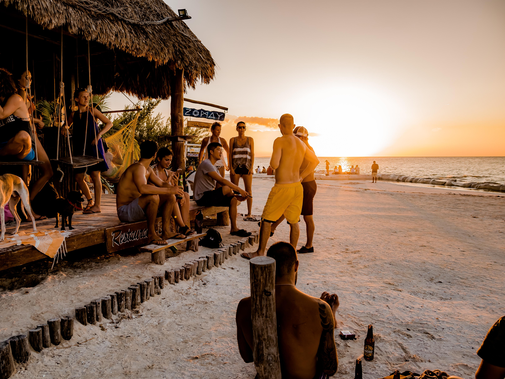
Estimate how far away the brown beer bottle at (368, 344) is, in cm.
276.4
